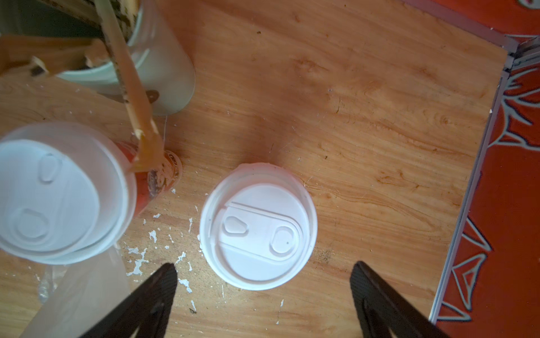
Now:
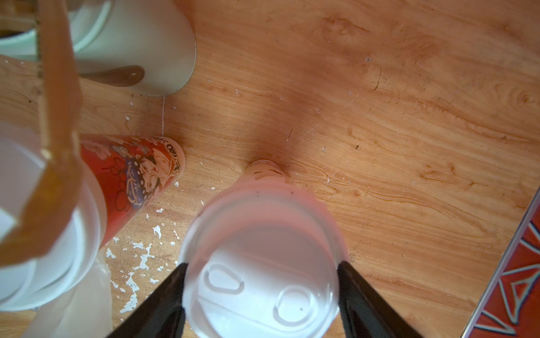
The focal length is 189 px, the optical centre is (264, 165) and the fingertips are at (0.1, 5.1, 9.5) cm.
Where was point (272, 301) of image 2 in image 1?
[268, 239]
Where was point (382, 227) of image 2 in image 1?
[351, 225]
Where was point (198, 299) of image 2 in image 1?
[219, 244]
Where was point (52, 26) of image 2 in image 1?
[123, 63]
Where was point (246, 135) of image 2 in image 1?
[235, 148]
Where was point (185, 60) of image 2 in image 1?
[187, 87]
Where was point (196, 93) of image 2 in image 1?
[194, 113]
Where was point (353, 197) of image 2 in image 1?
[325, 199]
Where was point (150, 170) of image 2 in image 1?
[160, 170]
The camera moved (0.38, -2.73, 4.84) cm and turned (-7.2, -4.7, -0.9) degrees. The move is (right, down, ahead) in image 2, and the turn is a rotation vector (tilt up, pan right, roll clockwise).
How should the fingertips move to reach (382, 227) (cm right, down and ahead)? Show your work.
Same point in image 1: (351, 225)
Lens distortion: small
Without the rotation = (351, 225) rotated by (7.2, 4.7, 0.9) degrees = (367, 203)
Shift in y = 203 − 227 = -24 px
Pixels from centre = 203 − 165 = 38 px
Depth = (focal length × move down − pixels from centre × move ahead) ÷ shift = (189 × (-2.73) − 38 × 4.84) ÷ (-24) = (-515.97 − 183.92) ÷ (-24) = -699.89 ÷ (-24) = 29.2 cm
Right of the camera ≈ 18.3 cm
Down from the camera ≈ 9.0 cm
Offset = (right, down, depth) − fingertips = (18.3, 9.0, 29.2) − (0.1, 5.1, 9.5) = (18.2, 3.9, 19.7) cm
Between the fingers? no
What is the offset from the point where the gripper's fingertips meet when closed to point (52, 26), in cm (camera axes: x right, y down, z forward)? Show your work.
Same point in image 1: (123, 63)
Lens distortion: small
Without the rotation = (123, 63) rotated by (7.2, 4.7, 0.9) degrees = (138, 35)
Shift in x = 138 − 52 = 86 px
Pixels from centre = 138 − 264 = -126 px
Depth = (focal length × move right − pixels from centre × move ahead) ÷ shift = (189 × 0.38 − (-126) × 4.84) ÷ 86 = (71.82 − (-609.84)) ÷ 86 = 681.66 ÷ 86 = 7.9 cm
Right of the camera ≈ -8.9 cm
Down from the camera ≈ -5.4 cm
Offset = (right, down, depth) − fingertips = (-8.9, -5.4, 7.9) − (0.1, 5.1, 9.5) = (-9.0, -10.5, -1.6) cm
Between the fingers? no
